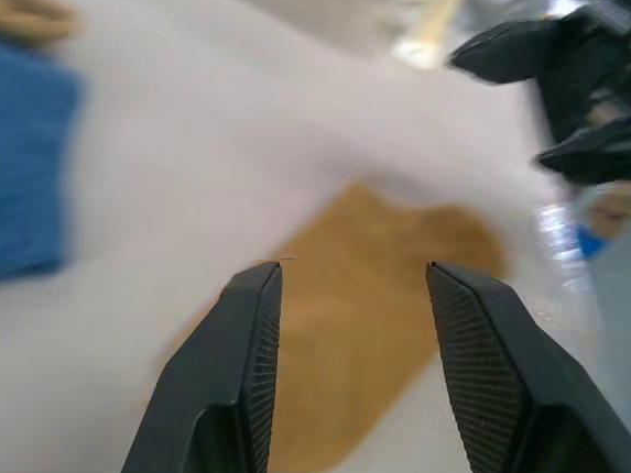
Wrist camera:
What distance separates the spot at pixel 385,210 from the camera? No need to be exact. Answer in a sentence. The camera depth at the spot at pixel 385,210 is 22 centimetres.
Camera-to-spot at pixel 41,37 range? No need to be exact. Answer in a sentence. The z-distance from the camera to the spot at pixel 41,37 is 21 centimetres.
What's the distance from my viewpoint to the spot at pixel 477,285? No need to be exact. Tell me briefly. The depth of the spot at pixel 477,285 is 8 centimetres.
